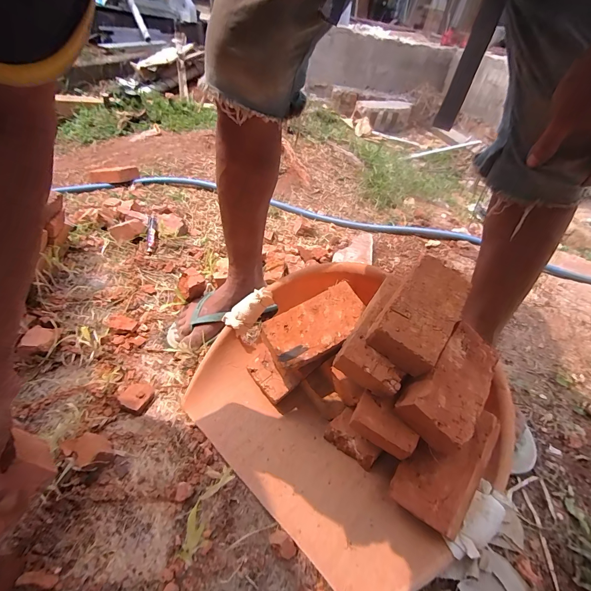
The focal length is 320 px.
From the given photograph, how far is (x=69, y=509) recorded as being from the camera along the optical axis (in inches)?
15.93

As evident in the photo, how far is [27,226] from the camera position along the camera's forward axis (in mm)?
261

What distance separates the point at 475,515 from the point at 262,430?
0.980ft

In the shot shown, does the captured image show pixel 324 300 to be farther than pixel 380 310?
Yes

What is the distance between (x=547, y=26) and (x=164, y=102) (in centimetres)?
189.7

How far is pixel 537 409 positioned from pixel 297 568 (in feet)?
1.58

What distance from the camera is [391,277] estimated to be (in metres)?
0.48

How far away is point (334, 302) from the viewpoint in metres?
0.49

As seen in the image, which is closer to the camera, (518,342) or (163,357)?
(163,357)

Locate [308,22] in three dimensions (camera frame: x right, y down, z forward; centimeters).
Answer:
(1.5, -31.1, 36.3)

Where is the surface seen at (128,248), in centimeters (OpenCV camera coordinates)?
(-42.6, -12.0, 81.6)

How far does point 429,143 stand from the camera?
1833 mm

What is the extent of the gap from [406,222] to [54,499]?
1.01 metres

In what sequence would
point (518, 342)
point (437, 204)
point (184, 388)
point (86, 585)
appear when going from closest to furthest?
1. point (86, 585)
2. point (184, 388)
3. point (518, 342)
4. point (437, 204)

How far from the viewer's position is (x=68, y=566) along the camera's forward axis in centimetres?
36.6

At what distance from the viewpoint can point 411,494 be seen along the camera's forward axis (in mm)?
398

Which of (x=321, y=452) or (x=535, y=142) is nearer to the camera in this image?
(x=535, y=142)

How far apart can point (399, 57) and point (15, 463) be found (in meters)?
2.42

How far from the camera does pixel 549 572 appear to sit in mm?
397

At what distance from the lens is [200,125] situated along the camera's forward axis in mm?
1643

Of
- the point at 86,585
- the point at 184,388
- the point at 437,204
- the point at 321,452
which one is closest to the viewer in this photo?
the point at 86,585

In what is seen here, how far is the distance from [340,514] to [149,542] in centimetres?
24.0

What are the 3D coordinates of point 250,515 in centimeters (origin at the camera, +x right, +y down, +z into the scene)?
(-5.9, 28.9, 42.1)
